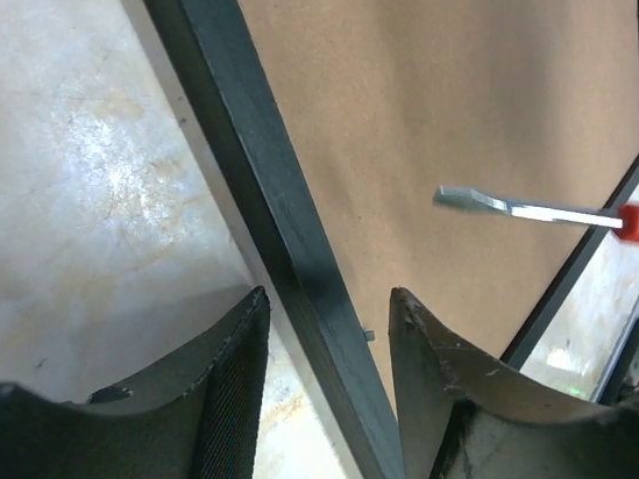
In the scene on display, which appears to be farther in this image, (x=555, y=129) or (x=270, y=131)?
(x=555, y=129)

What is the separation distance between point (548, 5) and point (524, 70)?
0.139ft

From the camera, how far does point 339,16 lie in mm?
157

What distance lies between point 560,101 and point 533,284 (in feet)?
0.341

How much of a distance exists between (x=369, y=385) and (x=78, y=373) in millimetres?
100

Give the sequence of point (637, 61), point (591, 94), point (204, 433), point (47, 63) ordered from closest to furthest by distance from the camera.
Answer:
point (204, 433)
point (47, 63)
point (591, 94)
point (637, 61)

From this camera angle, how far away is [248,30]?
130 millimetres

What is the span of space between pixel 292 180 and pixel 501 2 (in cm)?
14.7

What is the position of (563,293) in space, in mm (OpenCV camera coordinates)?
(150, 33, 305)

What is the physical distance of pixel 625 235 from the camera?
14.1cm

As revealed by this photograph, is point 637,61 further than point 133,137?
Yes

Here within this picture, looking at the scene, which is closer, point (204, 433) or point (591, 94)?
point (204, 433)

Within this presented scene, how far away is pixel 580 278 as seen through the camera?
13.41 inches

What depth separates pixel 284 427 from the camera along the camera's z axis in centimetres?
16.7

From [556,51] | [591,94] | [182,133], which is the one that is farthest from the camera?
[591,94]

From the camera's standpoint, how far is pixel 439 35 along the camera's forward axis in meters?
0.195

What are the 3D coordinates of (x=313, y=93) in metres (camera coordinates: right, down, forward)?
(-0.002, -0.045, 0.154)

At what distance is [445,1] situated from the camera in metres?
0.194

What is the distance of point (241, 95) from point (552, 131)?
0.210 m

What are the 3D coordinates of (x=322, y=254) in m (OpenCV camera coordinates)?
(0.001, 0.005, 0.158)

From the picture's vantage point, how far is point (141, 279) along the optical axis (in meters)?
0.126

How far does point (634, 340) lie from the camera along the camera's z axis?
44.1 cm

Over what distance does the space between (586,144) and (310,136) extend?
0.771ft
